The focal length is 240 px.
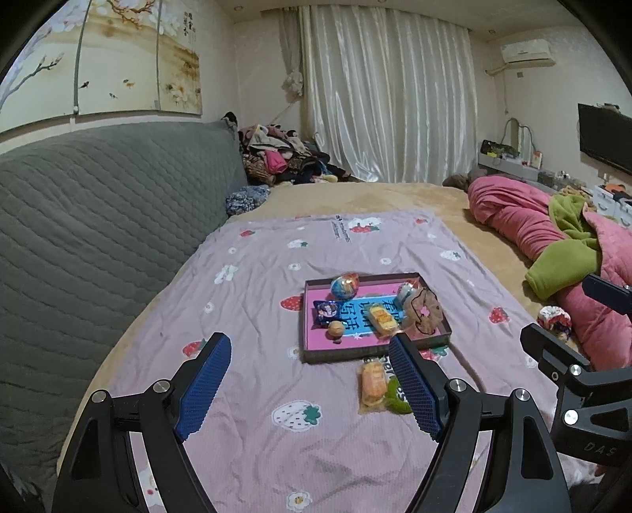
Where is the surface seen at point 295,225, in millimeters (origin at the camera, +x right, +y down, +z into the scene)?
(-69, -186, 994)

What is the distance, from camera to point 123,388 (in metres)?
0.35

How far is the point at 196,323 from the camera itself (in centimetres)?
52.9

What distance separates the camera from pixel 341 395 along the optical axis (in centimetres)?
37.2

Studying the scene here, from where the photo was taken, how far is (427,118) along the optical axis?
2.23m

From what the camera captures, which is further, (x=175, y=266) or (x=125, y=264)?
(x=175, y=266)

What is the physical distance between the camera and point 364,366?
40.1 cm

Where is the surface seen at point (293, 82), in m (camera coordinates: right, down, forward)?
(-0.203, -2.039, 2.072)

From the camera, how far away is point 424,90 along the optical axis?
2036 millimetres

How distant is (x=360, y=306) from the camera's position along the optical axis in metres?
0.57

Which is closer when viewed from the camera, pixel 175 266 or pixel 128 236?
pixel 128 236

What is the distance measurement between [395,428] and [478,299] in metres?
0.41

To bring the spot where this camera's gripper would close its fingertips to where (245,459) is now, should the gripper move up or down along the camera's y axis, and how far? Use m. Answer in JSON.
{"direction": "down", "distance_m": 0.243}

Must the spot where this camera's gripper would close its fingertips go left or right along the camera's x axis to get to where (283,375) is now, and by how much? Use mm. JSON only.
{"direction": "left", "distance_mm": 51}

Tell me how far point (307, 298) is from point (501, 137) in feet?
11.96

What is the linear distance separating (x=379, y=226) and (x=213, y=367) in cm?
92.7

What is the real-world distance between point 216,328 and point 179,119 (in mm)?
1407

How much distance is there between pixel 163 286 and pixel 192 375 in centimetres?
78.4

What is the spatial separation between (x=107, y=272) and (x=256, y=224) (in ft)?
2.19

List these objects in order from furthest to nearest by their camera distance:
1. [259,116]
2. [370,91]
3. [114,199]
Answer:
[259,116] → [370,91] → [114,199]

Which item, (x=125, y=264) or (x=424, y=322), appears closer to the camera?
(x=424, y=322)

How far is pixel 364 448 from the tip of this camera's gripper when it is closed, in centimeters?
28.0

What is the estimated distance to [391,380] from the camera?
36.8 centimetres

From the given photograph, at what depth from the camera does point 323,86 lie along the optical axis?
2.06 m

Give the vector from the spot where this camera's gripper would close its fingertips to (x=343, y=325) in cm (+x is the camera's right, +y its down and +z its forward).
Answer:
(7.0, 8.5, 38.9)

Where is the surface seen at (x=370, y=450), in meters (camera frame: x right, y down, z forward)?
(0.084, 0.261, 0.274)

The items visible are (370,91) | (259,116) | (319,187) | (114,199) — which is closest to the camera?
(114,199)
